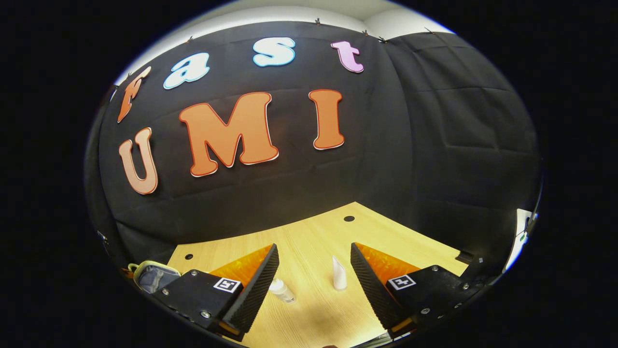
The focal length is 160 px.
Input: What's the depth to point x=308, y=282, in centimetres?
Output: Maybe 37.6 centimetres.
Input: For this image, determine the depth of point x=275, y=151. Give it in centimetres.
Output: Its depth is about 57.9 centimetres.
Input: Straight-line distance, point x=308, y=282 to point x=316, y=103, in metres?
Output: About 0.748 metres.
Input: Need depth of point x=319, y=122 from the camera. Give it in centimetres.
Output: About 61.3 centimetres from the camera.
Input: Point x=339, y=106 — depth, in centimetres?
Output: Somewhere near 62.8 centimetres.
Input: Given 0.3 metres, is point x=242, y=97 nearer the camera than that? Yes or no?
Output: No.
